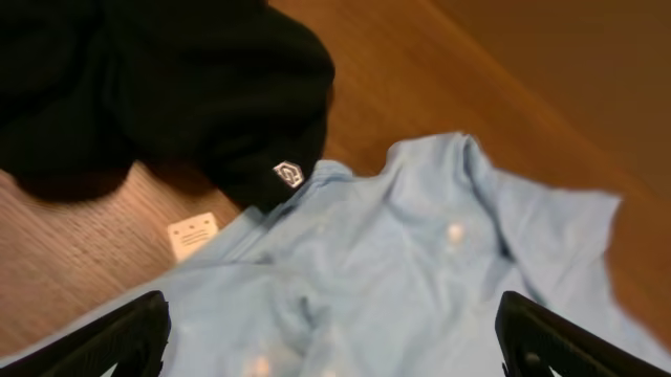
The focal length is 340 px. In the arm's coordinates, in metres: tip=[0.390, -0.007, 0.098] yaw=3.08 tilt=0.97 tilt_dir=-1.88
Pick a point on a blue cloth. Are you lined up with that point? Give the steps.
Blue cloth: at (346, 287)
Spot straight below the gripper: (265, 333)
Gap right in the picture ≈ 0.049 m
Gap up in the picture ≈ 0.029 m
Picture right, in the arm's axes = (cos(yaw), sin(yaw)) = (cos(3.08), sin(3.08)) = (-0.998, 0.062)
Picture up, in the arm's axes = (-sin(yaw), cos(yaw)) = (-0.062, -0.998)
Move = gap right * picture right + gap up * picture up = 0.049 * (-0.998, 0.062) + 0.029 * (-0.062, -0.998) = (-0.051, -0.026) m
Goal = tip + move = (0.390, -0.007) + (-0.051, -0.026) = (0.339, -0.033) m
Length of the move = sqrt((-0.051)^2 + (-0.026)^2) = 0.057 m
Lined up (within 0.02 m)? 0.057 >= 0.02, so no
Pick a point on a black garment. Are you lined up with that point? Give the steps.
Black garment: at (161, 80)
Spot straight below the gripper: (265, 333)
Gap right in the picture ≈ -0.078 m
Gap up in the picture ≈ 0.127 m
Picture right, in the arm's axes = (cos(yaw), sin(yaw)) = (cos(3.08), sin(3.08)) = (-0.998, 0.062)
Picture up, in the arm's axes = (-sin(yaw), cos(yaw)) = (-0.062, -0.998)
Move = gap right * picture right + gap up * picture up = -0.078 * (-0.998, 0.062) + 0.127 * (-0.062, -0.998) = (0.070, -0.132) m
Goal = tip + move = (0.390, -0.007) + (0.070, -0.132) = (0.460, -0.139) m
Length of the move = sqrt(0.070^2 + (-0.132)^2) = 0.149 m
Lined up (within 0.02 m)? 0.149 >= 0.02, so no
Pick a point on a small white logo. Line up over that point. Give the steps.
Small white logo: at (287, 169)
Spot straight below the gripper: (265, 333)
Gap right in the picture ≈ 0.002 m
Gap up in the picture ≈ 0.098 m
Picture right, in the arm's axes = (cos(yaw), sin(yaw)) = (cos(3.08), sin(3.08)) = (-0.998, 0.062)
Picture up, in the arm's axes = (-sin(yaw), cos(yaw)) = (-0.062, -0.998)
Move = gap right * picture right + gap up * picture up = 0.002 * (-0.998, 0.062) + 0.098 * (-0.062, -0.998) = (-0.008, -0.098) m
Goal = tip + move = (0.390, -0.007) + (-0.008, -0.098) = (0.382, -0.105) m
Length of the move = sqrt((-0.008)^2 + (-0.098)^2) = 0.098 m
Already lined up (within 0.02 m)? 0.098 >= 0.02, so no
